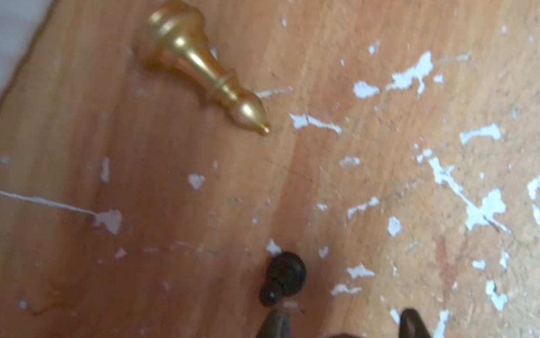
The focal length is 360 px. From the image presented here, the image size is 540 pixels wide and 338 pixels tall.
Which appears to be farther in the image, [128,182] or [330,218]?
[128,182]

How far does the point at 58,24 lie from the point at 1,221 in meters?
0.09

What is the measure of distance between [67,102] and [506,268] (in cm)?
19.6

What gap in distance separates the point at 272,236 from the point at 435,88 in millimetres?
85

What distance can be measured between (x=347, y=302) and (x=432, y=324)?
1.30 inches

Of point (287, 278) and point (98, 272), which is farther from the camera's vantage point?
point (98, 272)

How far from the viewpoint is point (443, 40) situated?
0.404 ft

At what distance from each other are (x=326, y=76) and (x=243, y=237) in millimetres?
70

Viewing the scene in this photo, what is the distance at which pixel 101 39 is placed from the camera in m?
0.17

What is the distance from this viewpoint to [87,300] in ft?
0.61

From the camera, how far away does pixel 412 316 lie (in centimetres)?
8.8

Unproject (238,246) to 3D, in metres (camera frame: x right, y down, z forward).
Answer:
(-0.011, 0.029, 0.158)

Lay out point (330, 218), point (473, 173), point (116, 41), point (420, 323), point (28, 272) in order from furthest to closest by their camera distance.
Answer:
1. point (28, 272)
2. point (116, 41)
3. point (330, 218)
4. point (473, 173)
5. point (420, 323)

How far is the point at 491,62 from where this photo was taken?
11.8 centimetres

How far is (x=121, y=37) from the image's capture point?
0.17 meters

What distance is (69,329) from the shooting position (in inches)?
7.46

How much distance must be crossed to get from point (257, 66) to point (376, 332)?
0.11m

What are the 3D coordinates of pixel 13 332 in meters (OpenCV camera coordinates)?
(-0.112, 0.067, 0.200)

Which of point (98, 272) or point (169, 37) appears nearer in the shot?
point (169, 37)

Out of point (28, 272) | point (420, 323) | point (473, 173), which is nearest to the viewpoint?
point (420, 323)

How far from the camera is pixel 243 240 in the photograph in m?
0.16

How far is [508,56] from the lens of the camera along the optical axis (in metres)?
0.12

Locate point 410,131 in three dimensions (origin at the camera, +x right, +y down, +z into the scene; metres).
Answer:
(0.054, -0.014, 0.130)
